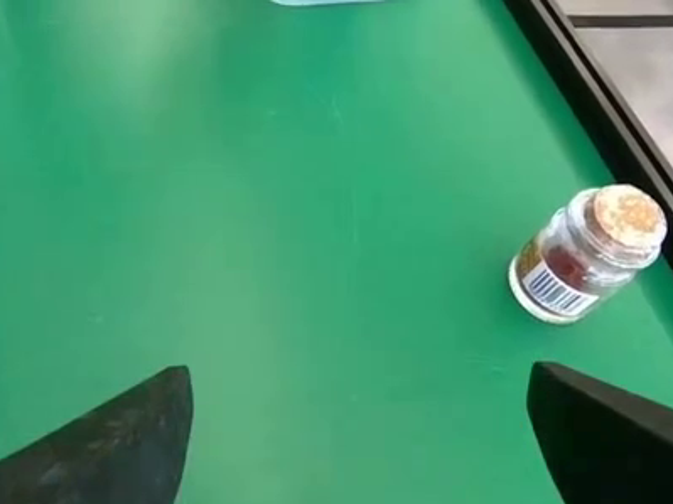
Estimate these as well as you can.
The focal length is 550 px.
the small tan-lidded jar at (597, 243) grasp width - 4.0 cm
the tan lid at (628, 213) breadth - 2.9 cm
the small tan-lidded jar at (597, 243) distance from lens - 21.0 cm
the tan lid at (628, 213) distance from lens - 21.0 cm
